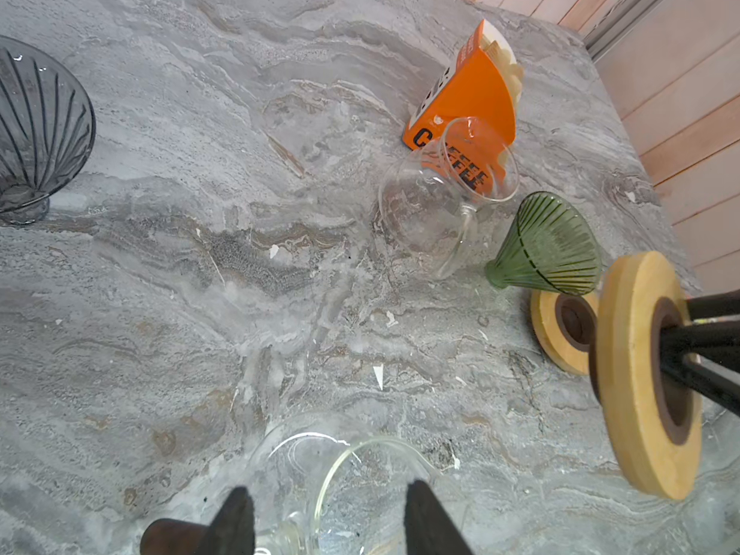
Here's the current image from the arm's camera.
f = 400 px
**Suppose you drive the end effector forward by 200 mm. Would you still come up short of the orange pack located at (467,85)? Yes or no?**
yes

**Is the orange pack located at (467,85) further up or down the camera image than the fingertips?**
up

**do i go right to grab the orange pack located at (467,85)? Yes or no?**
yes

